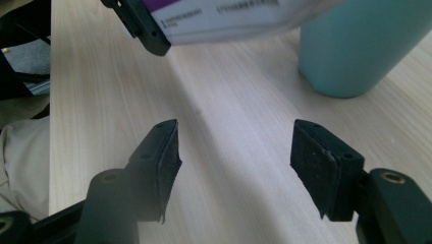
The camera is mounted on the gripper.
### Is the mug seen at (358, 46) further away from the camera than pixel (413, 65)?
No.

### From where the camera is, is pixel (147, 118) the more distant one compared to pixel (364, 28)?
Yes.

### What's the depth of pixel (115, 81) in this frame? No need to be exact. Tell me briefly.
10 in.

